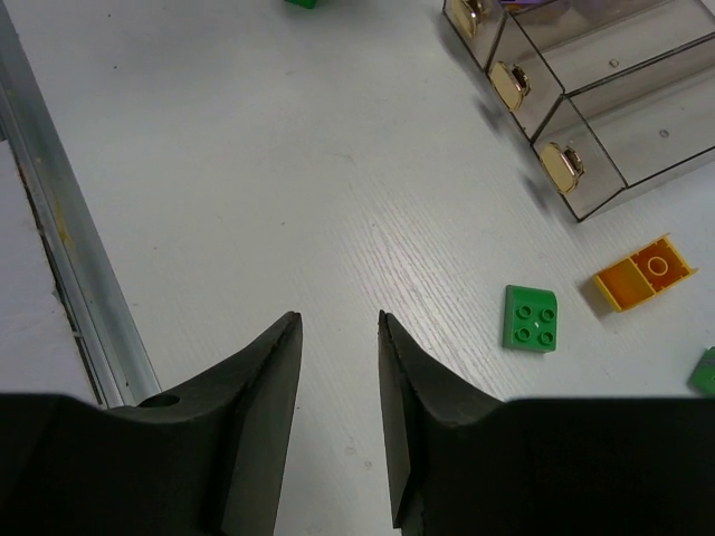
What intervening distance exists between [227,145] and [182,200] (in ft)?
0.197

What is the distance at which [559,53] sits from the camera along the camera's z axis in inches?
15.38

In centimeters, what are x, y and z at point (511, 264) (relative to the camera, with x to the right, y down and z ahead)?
(11.9, -0.8, 33.8)

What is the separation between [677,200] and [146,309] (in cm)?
43.0

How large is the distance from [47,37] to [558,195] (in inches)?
18.97

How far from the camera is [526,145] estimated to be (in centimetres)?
36.6

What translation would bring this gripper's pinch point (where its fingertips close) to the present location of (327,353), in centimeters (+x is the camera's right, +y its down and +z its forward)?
(-1.6, 4.1, 17.1)

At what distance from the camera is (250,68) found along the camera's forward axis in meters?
0.391

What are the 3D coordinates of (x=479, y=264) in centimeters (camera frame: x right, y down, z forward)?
(9.4, -0.8, 33.8)

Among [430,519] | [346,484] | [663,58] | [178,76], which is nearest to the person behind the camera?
[430,519]

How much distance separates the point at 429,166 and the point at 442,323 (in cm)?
13.0

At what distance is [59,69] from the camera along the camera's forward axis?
394 millimetres

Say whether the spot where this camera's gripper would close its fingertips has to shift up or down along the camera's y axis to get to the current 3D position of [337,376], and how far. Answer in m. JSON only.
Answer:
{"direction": "down", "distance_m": 0.057}

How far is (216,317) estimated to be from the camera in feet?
1.080

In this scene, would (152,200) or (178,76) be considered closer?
(152,200)

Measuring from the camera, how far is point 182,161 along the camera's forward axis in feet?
1.202

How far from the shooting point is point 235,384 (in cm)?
8.5

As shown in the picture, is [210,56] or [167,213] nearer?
[167,213]

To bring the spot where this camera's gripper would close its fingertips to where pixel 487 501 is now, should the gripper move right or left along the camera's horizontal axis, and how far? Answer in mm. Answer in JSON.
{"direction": "right", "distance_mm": 18}

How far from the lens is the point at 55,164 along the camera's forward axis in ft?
1.208

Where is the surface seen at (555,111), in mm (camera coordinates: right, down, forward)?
(145, -120, 317)

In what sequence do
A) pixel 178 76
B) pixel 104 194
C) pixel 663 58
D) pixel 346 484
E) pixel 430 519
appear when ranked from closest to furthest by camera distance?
pixel 430 519 < pixel 346 484 < pixel 663 58 < pixel 104 194 < pixel 178 76

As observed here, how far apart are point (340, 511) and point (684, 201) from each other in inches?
14.08

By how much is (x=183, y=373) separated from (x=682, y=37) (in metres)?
0.517

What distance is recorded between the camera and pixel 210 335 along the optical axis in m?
0.325

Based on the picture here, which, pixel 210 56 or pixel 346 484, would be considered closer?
pixel 346 484

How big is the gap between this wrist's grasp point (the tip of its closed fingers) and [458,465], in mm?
102
